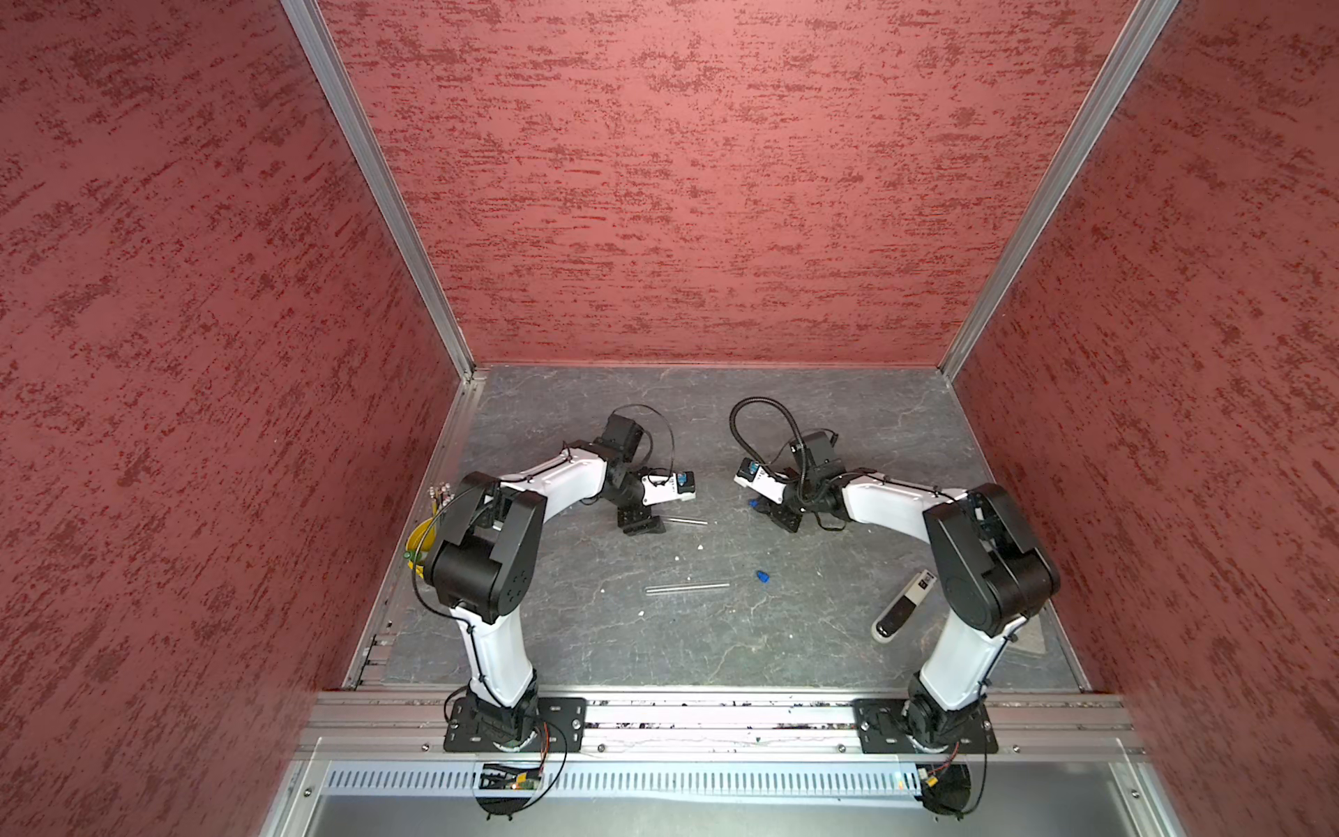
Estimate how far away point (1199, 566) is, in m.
0.663
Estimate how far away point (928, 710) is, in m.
0.661
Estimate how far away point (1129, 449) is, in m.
0.769
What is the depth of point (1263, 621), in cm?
59.2
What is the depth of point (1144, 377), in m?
0.745
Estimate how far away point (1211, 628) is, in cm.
65.0
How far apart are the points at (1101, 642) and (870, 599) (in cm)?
36.2
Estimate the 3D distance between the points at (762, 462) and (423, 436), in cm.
73.4
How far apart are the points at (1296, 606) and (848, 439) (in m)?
0.654
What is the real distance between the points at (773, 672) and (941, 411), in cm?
70.7
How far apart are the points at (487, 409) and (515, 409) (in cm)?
6.6
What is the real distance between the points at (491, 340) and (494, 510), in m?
0.762
